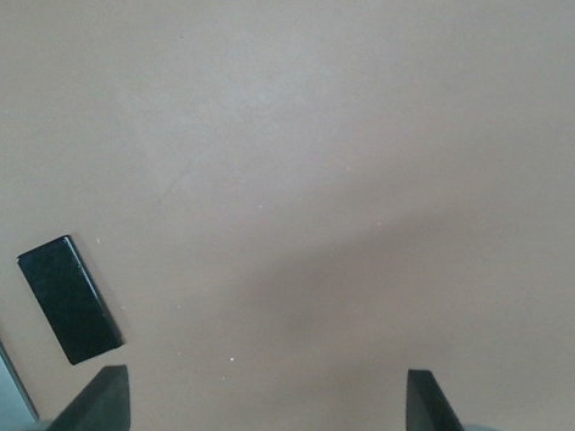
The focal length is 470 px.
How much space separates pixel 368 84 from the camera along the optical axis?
22.07 inches

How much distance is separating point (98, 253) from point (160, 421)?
9.38 inches

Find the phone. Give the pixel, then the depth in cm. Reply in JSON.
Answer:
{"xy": [70, 298], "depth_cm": 60.7}

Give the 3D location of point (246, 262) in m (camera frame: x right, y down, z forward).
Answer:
(-0.051, 0.059, 0.596)

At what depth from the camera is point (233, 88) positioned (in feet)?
1.855

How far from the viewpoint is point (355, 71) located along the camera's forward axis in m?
0.559

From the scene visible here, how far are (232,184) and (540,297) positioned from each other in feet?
1.372

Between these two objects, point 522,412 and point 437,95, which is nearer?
point 437,95

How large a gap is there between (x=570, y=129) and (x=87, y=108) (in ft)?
1.935

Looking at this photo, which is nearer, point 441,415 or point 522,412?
point 441,415

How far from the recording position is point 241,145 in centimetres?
57.5

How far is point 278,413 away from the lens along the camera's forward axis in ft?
2.053

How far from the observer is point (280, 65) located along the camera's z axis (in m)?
0.560

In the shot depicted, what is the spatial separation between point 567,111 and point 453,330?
0.307 meters

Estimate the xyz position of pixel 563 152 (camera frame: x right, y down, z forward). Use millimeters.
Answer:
(341, -77, 565)

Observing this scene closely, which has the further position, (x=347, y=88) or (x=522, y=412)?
(x=522, y=412)

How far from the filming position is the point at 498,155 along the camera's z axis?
568mm

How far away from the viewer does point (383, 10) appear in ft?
1.795
